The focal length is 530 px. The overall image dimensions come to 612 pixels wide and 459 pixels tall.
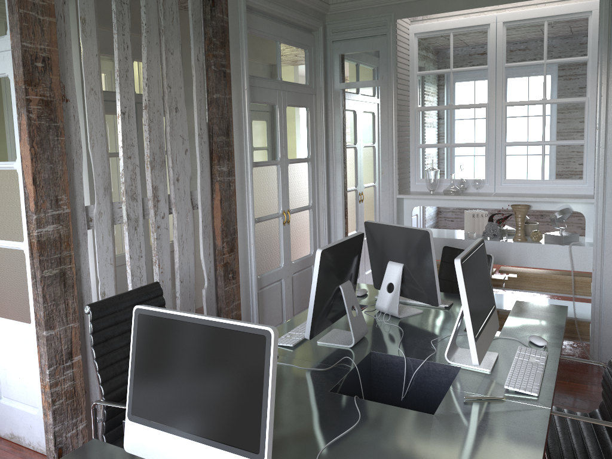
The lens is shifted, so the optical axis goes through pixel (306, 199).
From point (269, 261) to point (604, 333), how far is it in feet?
8.28

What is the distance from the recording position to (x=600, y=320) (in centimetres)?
387

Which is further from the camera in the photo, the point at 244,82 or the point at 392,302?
the point at 244,82

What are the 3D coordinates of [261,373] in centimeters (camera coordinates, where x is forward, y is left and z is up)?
(132, 11, -43)

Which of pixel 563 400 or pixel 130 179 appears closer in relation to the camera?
pixel 130 179

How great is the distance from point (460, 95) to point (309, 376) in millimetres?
3168

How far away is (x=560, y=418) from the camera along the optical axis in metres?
2.30

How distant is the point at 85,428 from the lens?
8.35 feet

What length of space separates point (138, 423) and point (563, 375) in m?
3.22

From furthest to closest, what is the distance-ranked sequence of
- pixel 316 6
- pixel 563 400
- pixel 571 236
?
pixel 316 6 → pixel 571 236 → pixel 563 400

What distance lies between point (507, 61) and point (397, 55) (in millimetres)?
895

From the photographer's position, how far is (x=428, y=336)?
253cm

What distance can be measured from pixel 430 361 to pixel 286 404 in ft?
2.26

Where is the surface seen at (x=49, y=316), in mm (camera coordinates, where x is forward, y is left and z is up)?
(2365, 1144, -521)

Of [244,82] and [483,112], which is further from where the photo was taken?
[483,112]

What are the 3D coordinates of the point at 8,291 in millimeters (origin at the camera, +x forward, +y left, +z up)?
(2945, 1658, -509)

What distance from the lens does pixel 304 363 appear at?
7.42 ft

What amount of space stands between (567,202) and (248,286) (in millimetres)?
2509

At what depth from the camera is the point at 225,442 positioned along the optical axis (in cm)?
136

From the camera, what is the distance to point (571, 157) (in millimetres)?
4172

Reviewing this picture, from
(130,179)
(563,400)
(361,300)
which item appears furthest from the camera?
(563,400)

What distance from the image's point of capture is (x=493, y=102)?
438 cm

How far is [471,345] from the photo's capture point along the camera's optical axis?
2.01 m
